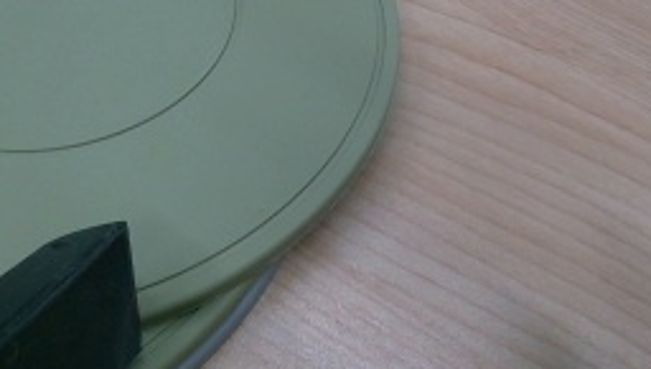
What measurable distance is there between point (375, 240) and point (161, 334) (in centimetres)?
4.9

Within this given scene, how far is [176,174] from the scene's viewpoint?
10.1 cm

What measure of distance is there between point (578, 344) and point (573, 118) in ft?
0.203

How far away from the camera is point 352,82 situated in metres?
0.115

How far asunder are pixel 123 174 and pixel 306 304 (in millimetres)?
45

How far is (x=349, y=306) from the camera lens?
0.117m

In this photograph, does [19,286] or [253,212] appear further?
[253,212]

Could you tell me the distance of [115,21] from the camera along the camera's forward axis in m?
0.121

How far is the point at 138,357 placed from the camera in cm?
9.8

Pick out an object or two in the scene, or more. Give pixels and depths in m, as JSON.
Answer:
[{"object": "top plate", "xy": [69, 90], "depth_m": 0.108}]

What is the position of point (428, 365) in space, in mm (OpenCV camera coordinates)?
(21, 37, 111)

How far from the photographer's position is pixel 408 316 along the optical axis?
4.59 inches

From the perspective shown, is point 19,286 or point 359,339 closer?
point 19,286

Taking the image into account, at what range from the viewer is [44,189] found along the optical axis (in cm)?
9.9

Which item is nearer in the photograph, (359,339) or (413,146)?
(359,339)

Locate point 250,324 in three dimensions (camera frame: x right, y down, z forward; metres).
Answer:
(-0.015, 0.029, 0.114)

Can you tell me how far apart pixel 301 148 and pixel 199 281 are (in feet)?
0.100

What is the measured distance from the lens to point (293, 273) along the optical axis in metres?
0.120
